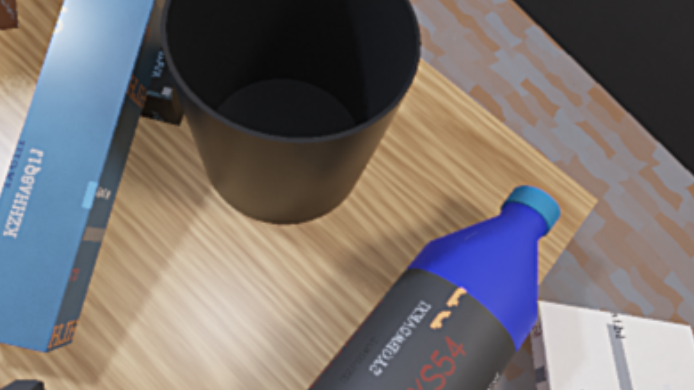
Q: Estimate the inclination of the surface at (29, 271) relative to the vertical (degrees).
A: 76
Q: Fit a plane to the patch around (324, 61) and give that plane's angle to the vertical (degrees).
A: 2
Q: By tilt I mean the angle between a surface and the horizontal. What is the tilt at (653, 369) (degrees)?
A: 11
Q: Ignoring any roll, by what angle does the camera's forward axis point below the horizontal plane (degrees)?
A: 67
